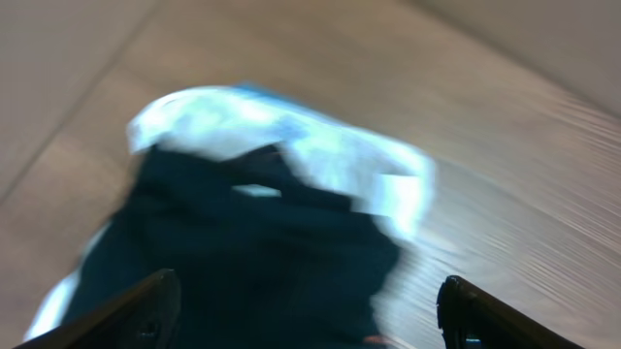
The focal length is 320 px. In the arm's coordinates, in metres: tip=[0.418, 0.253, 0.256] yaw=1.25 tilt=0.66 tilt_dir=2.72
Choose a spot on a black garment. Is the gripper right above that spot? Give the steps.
Black garment: at (281, 261)
Going straight down, the gripper lands at: (293, 255)
Gap right in the image ≈ -0.010 m
Gap up in the image ≈ -0.005 m
Image right, in the arm's axes = (cos(yaw), sin(yaw)) = (cos(1.25), sin(1.25)) = (0.315, 0.949)
Image up, in the arm's axes = (-sin(yaw), cos(yaw)) = (-0.949, 0.315)
Move = gap right · image right + gap up · image up = -0.010 · (0.315, 0.949) + (-0.005) · (-0.949, 0.315) = (0.002, -0.011) m
Goal = tip + move = (0.418, 0.253) + (0.002, -0.011) = (0.420, 0.242) m
Length of the move = √(0.002² + (-0.011)²) = 0.011 m
Lined up (within 0.02 m)? 0.011 < 0.02, so yes
